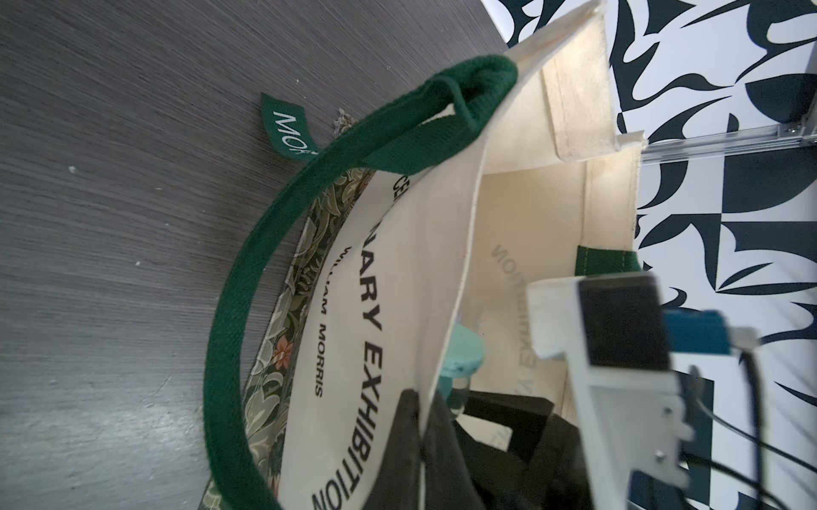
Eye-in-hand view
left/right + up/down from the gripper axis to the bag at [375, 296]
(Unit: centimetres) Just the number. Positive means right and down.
[-1.3, -2.4]

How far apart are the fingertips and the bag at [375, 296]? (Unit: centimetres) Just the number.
3.8

